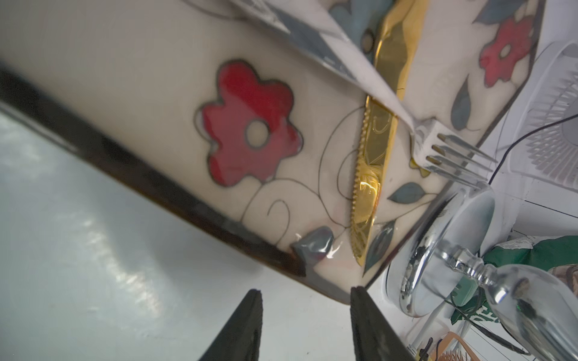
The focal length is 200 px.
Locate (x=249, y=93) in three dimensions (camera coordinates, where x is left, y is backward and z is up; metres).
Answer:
(0.014, -0.066, 0.027)

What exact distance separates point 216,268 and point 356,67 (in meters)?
0.098

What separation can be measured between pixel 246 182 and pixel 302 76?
1.65 inches

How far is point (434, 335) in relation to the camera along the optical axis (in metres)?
0.423

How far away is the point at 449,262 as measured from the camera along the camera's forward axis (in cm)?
19.9

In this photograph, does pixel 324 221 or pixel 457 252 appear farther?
pixel 457 252

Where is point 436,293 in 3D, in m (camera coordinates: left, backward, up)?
(-0.161, -0.228, -0.120)

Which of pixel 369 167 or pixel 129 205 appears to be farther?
pixel 369 167

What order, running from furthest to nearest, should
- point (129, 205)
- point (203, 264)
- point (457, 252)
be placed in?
1. point (457, 252)
2. point (203, 264)
3. point (129, 205)

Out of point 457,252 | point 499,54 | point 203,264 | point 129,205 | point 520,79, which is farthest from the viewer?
point 457,252

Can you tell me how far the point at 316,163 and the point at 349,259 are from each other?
66 millimetres

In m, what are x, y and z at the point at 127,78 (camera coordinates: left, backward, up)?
(0.042, -0.051, 0.024)

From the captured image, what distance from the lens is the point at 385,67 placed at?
8.5 centimetres

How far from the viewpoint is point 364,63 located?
0.076 metres

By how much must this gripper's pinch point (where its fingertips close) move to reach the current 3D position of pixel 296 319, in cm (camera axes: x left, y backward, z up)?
(-0.2, -4.6, -4.1)

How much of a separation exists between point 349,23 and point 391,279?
0.631 feet

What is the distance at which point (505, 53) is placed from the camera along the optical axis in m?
0.137

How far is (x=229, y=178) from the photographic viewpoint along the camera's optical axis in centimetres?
7.3

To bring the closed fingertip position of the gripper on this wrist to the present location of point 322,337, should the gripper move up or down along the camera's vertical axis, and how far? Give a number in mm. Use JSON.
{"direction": "down", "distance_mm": 76}

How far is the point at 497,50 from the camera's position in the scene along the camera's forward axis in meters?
0.132

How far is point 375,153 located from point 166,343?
0.417ft

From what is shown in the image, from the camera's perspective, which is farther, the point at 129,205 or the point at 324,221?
the point at 324,221

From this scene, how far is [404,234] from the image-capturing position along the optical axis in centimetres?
14.1

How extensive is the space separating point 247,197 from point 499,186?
362 millimetres

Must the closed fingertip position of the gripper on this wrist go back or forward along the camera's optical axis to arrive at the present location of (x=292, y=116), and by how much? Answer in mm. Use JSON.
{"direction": "back", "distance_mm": 19}

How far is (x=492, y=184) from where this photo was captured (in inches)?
10.25

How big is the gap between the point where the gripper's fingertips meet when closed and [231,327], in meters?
0.034
